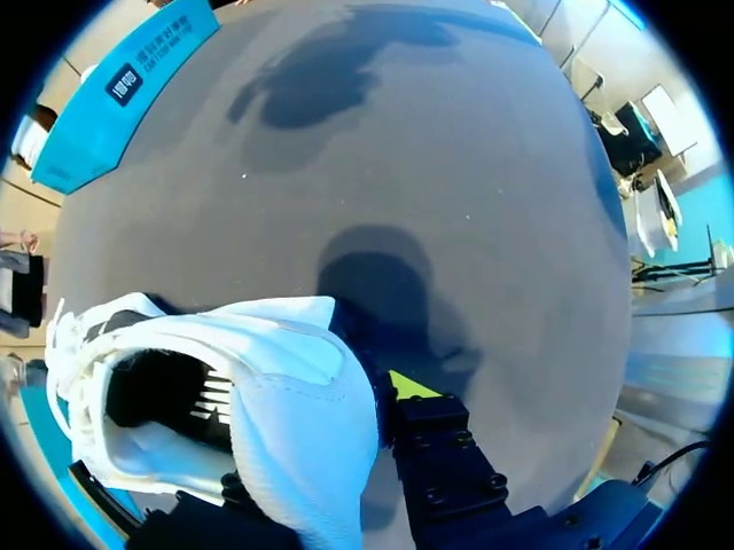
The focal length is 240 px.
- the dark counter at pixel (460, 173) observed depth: 154mm
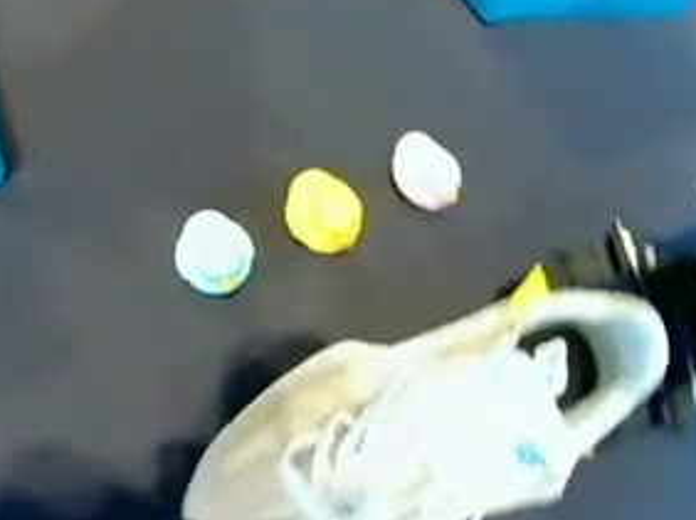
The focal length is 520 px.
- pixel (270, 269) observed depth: 329mm
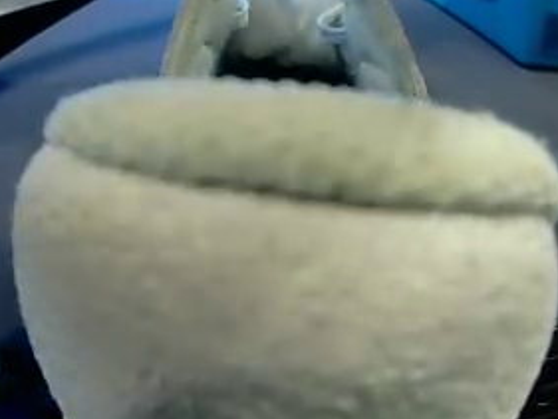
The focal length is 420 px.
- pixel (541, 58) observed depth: 341mm
